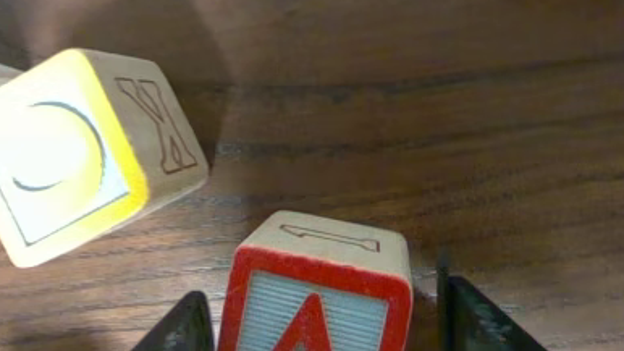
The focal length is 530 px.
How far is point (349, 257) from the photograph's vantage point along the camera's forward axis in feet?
0.286

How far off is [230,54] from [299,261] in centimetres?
5.3

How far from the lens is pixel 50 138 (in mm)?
89

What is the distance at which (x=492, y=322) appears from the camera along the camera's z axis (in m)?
0.077

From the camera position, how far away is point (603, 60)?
0.104 m

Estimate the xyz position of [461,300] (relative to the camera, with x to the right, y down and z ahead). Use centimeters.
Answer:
(2.4, 2.0, 8.6)

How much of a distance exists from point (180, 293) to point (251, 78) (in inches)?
2.05

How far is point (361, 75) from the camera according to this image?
0.365 ft

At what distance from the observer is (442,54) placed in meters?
0.109

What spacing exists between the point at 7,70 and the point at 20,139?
0.123ft

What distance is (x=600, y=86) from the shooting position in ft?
0.345

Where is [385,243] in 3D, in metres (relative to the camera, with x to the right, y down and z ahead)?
(0.014, 0.013, 0.100)

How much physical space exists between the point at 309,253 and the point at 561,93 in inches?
2.48

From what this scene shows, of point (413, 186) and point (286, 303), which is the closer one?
point (286, 303)

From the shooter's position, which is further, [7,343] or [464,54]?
[7,343]

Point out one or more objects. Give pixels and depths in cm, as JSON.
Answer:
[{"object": "yellow block", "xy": [67, 151], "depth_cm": 8.9}]

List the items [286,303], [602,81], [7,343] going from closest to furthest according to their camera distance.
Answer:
[286,303] → [602,81] → [7,343]

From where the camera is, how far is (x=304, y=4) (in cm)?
11.1
